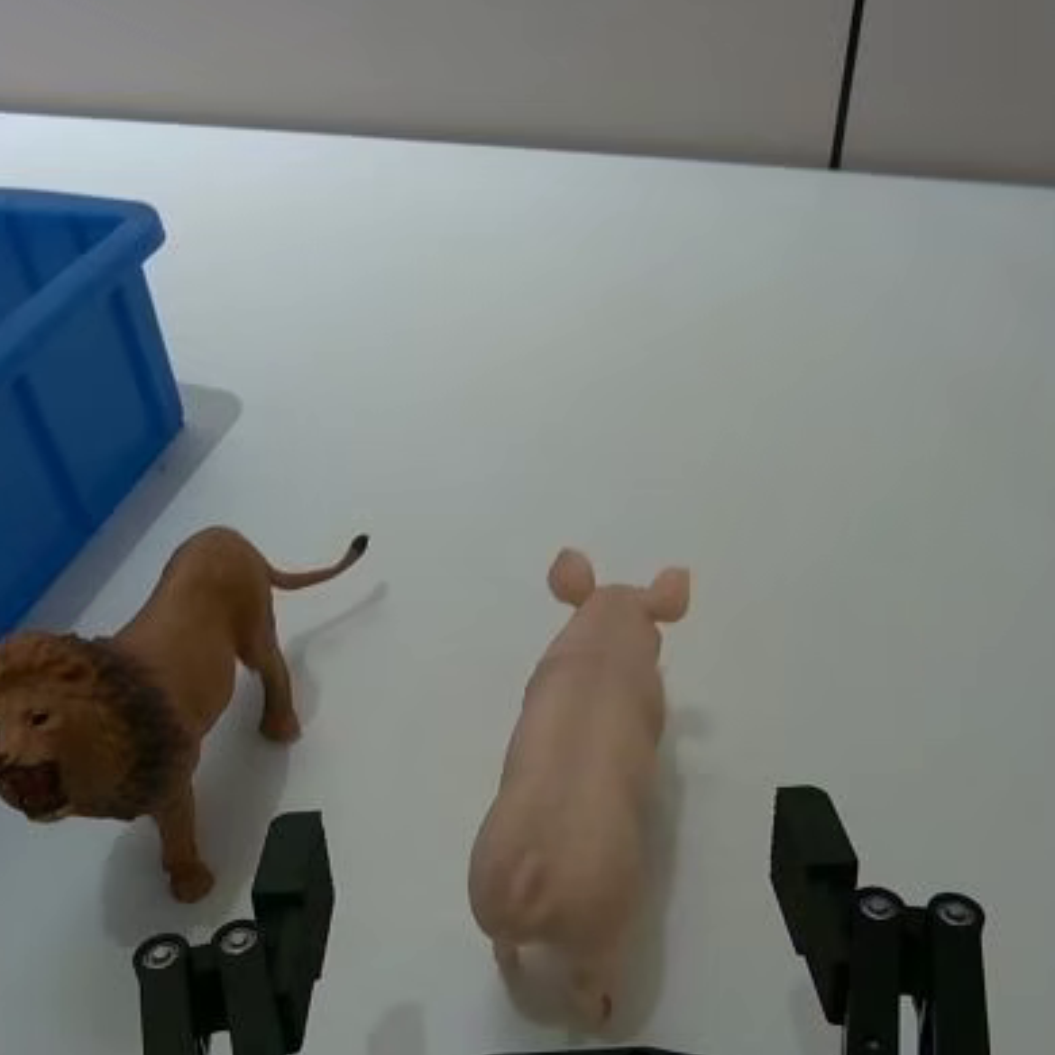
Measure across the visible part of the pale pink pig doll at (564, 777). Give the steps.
True size ≈ 2.8 cm
Edge pixels: (503, 763), (653, 798)
Size in the image = √((653 − 503)² + (798 − 763)²) = 154 px
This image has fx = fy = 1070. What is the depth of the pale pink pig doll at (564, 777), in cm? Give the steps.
Depth = focal length × true size / size in the image = 1070 × 2.8 / 154 = 19.5 cm
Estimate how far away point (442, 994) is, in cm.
21.0
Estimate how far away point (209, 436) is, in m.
0.349
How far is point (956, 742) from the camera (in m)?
0.248
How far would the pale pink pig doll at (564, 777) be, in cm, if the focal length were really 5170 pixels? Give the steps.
Depth = focal length × true size / size in the image = 5170 × 2.8 / 154 = 94.0 cm
